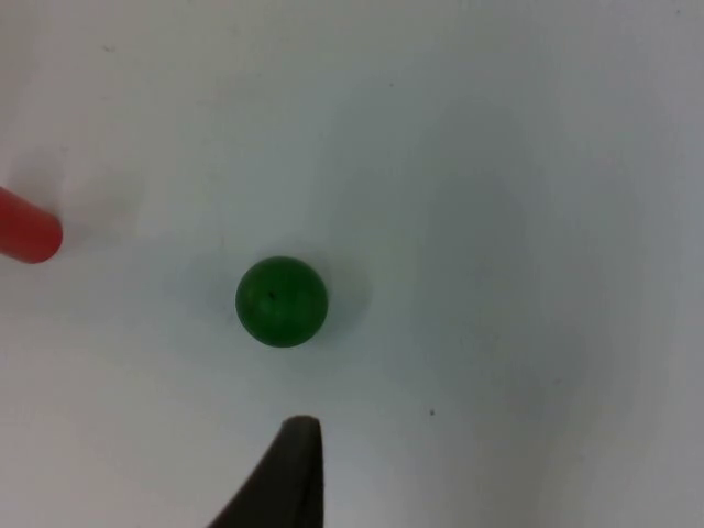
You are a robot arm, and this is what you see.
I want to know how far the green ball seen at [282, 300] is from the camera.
31.2 centimetres, roughly.
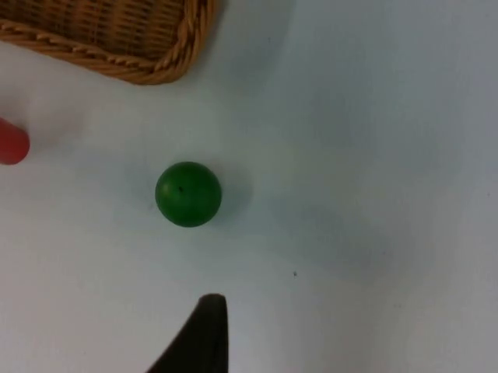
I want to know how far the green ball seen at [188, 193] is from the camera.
30.7 centimetres, roughly.
